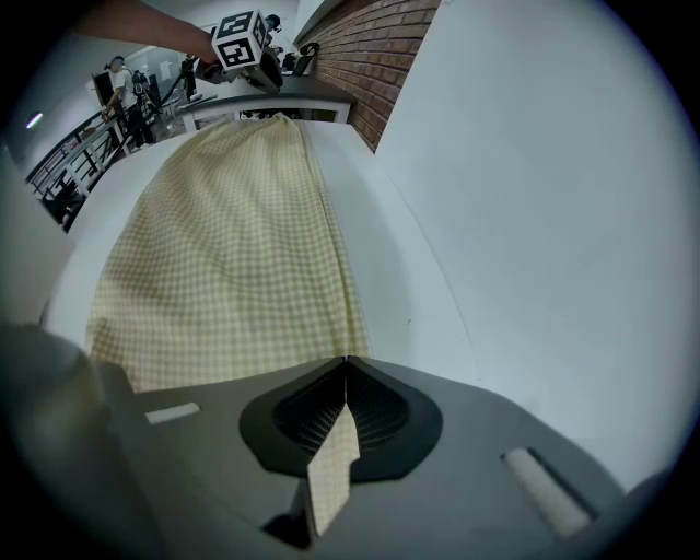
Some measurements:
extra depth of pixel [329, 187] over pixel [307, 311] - 6.7 centimetres
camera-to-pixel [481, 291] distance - 12.6 centimetres
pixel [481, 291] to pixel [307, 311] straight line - 15.2 centimetres
